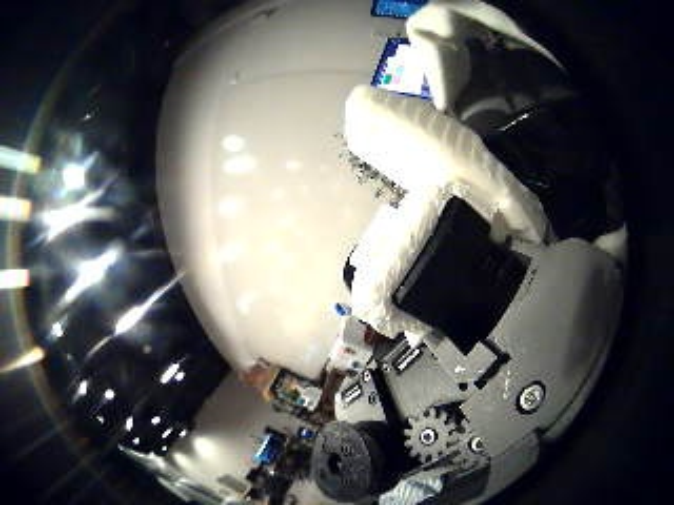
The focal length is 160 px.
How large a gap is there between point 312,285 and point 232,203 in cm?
81.0

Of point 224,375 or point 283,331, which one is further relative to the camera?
point 224,375

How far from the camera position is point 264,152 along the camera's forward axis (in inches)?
29.60

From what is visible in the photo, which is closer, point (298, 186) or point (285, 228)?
point (298, 186)

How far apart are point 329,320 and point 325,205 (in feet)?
2.771

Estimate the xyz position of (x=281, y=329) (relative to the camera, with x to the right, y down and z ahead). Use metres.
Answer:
(-0.541, 0.814, 1.471)

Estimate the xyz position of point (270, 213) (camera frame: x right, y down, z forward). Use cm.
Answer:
(-38.6, -21.5, 91.4)

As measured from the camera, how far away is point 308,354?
1529 millimetres

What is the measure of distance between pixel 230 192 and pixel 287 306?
973 mm

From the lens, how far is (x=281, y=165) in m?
0.759

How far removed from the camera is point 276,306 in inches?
51.22

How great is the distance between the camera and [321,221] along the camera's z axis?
831 millimetres

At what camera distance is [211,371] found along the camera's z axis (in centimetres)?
374.8

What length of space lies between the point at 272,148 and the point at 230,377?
744.7 cm

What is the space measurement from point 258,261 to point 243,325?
131.1cm

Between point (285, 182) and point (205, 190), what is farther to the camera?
point (205, 190)

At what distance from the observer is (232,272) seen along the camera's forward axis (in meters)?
1.346

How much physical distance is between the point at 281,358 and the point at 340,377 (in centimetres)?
102.5

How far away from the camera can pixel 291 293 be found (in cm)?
115.3

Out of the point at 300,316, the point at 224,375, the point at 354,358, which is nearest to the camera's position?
the point at 354,358

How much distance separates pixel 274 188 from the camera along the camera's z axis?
0.832m

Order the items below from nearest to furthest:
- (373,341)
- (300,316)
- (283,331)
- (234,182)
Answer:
(373,341) < (234,182) < (300,316) < (283,331)

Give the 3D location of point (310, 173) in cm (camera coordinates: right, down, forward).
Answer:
(-11.7, -37.1, 73.4)
